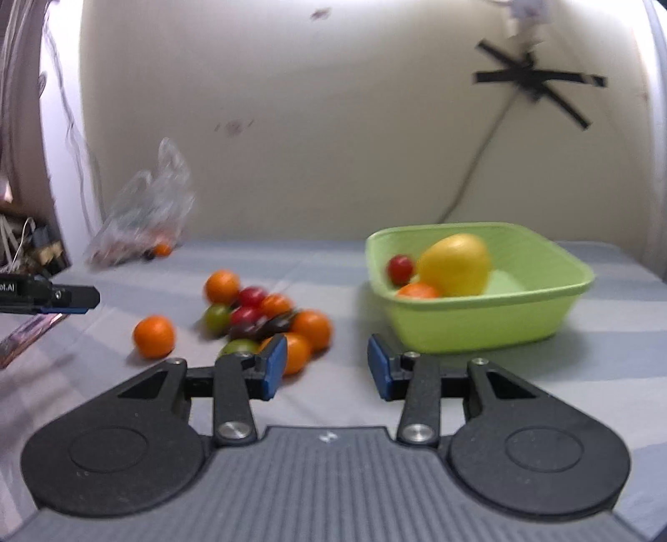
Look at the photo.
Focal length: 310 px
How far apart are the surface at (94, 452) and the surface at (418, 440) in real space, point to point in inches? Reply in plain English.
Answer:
The distance of the surface at (94, 452) from the surface at (418, 440) is about 2.5 inches.
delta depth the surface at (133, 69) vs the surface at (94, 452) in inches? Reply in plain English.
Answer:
The distance from the camera to the surface at (133, 69) exceeds that to the surface at (94, 452) by 19.0 inches.
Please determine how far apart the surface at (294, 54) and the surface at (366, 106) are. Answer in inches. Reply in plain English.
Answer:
As the crow flies, the surface at (294, 54) to the surface at (366, 106) is 6.0 inches.
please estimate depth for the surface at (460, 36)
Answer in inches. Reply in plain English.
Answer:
The range from the camera to the surface at (460, 36) is 12.8 inches.
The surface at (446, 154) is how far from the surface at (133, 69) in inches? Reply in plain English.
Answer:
The surface at (133, 69) and the surface at (446, 154) are 28.1 inches apart.
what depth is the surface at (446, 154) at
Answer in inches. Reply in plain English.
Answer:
From where the picture was taken, the surface at (446, 154) is about 16.1 inches away.
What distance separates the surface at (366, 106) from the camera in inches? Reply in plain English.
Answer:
From the look of it, the surface at (366, 106) is 16.5 inches from the camera.
